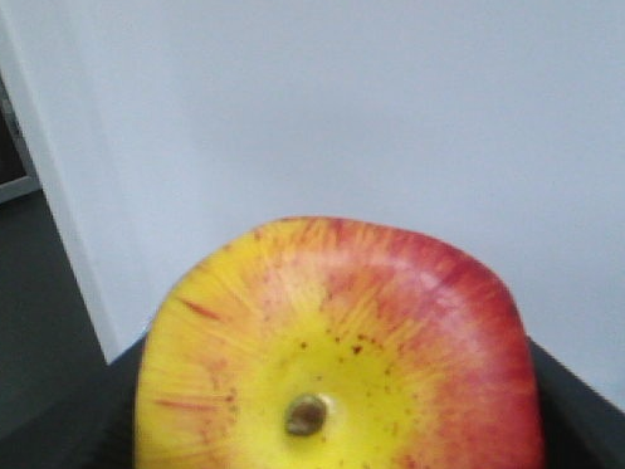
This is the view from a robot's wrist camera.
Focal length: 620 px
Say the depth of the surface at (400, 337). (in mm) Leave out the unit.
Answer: 88
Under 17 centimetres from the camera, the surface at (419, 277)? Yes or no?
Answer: yes
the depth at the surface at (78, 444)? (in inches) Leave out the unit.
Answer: 3.1
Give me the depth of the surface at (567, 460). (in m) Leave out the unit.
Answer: 0.083
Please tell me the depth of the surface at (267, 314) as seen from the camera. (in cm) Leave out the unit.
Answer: 9.0
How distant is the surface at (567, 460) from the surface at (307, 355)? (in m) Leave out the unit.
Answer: 0.038
